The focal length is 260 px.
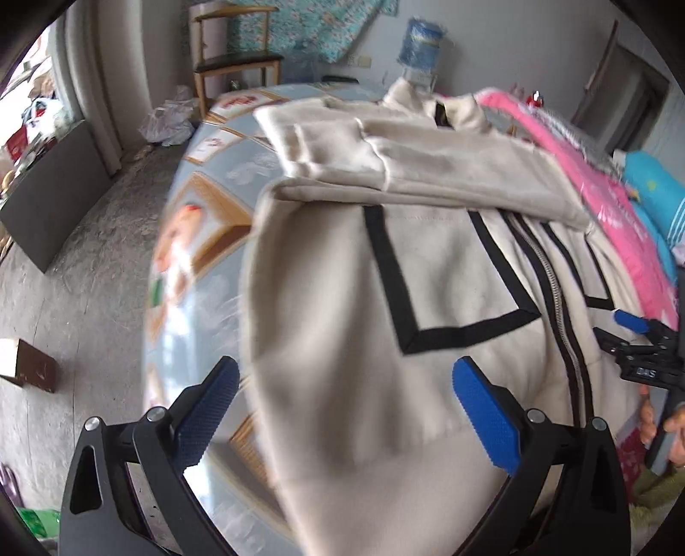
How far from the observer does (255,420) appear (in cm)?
11.6

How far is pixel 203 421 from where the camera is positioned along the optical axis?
0.071 metres

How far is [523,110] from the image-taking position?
506 millimetres

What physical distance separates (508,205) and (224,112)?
405mm

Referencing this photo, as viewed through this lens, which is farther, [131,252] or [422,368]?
[131,252]

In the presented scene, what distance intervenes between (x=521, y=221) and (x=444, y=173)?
0.100 metres

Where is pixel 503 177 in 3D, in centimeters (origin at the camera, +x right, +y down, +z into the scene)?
(20.1, -13.9, 26.4)

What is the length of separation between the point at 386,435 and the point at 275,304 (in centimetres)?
9.5

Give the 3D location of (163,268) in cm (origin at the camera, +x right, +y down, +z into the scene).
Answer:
(-14.6, -1.6, 17.8)

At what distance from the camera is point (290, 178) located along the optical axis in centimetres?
17.8

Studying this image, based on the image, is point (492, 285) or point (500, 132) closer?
point (492, 285)

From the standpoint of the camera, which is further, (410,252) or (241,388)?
(410,252)

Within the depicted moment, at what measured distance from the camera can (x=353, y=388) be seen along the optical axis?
129 mm

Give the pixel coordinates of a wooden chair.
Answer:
(235, 60)

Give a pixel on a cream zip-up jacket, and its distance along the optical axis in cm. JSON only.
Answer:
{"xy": [449, 265], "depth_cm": 17.6}

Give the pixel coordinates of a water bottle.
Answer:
(421,43)

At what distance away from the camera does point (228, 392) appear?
0.093m

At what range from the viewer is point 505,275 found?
182mm

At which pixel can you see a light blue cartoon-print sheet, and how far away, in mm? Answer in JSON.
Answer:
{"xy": [197, 246], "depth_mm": 175}

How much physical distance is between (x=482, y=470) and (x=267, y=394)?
12.6 centimetres

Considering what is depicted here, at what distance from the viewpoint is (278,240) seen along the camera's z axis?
0.168 m

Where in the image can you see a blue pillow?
(654, 196)
